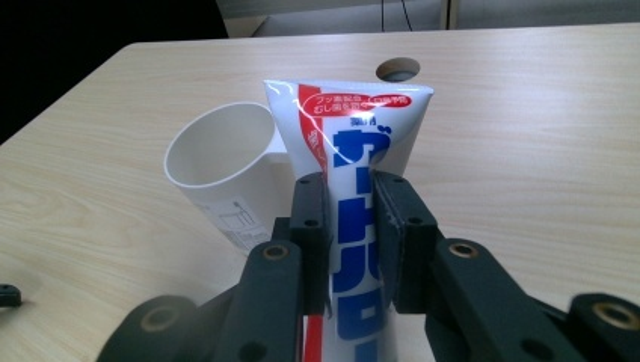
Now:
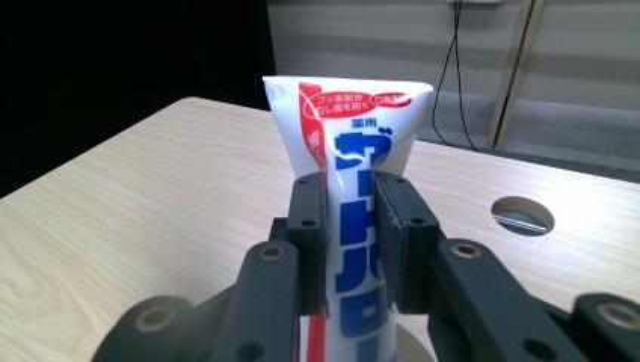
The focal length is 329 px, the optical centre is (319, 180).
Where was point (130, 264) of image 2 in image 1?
[107, 169]
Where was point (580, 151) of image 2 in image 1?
hidden
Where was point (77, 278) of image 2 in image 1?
[69, 187]
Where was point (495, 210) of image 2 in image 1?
[383, 73]
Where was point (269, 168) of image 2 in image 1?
[206, 82]
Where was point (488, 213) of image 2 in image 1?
[374, 74]
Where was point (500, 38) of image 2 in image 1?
out of view
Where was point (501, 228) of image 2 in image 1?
[382, 82]
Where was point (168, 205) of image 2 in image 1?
[128, 127]
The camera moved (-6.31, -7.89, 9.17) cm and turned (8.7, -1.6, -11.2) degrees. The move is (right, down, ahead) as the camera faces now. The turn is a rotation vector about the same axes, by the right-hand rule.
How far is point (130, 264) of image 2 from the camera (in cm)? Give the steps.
In image 1: (107, 169)
Lens distortion: small
With the camera's turn undone = (107, 169) rotated by (-8.7, 1.6, 11.2) degrees = (122, 179)
Parallax in y = 179 − 264 = -85 px
Pixels from centre = 179 − 180 = -1 px
Depth = (focal length × move down − pixels from centre × move ahead) ÷ parallax = (329 × (-7.89) − (-1) × 9.17) ÷ (-85) = (-2595.81 − (-9.17)) ÷ (-85) = -2586.64 ÷ (-85) = 30.4 cm
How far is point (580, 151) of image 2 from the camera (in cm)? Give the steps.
In image 1: hidden, so can't triangulate
Depth ≈ 131.9 cm
